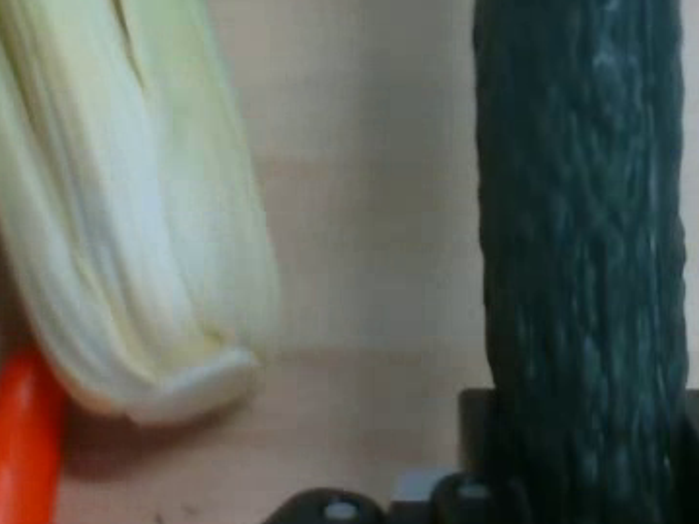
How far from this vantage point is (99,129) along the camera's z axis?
25.3 cm

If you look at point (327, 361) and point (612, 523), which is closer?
point (612, 523)

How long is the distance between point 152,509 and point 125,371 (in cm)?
4.2

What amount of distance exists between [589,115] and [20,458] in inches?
6.08

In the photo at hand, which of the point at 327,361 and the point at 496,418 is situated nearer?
the point at 496,418

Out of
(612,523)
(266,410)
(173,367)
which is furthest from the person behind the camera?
(266,410)

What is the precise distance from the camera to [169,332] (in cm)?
24.4

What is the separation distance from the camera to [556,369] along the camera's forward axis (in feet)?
0.53

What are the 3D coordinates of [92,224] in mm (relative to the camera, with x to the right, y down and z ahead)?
(-54, -8, 248)

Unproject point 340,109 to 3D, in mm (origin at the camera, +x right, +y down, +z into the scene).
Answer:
(-2, -38, 292)

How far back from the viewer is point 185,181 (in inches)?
10.00

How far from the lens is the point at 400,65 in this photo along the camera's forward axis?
294 millimetres

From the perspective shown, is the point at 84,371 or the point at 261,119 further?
the point at 261,119

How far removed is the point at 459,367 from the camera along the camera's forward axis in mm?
274

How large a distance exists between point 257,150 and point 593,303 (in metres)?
0.15

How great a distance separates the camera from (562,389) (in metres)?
0.16

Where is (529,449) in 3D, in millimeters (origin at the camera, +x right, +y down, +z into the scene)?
(25, 26, 161)

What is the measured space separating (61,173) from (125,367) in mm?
44

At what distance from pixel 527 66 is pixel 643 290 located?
37 millimetres

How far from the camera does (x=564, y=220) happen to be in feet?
0.54

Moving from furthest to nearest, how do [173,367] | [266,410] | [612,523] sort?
[266,410] > [173,367] > [612,523]

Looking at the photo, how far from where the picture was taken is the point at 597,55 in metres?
0.17

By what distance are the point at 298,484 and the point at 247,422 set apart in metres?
0.02
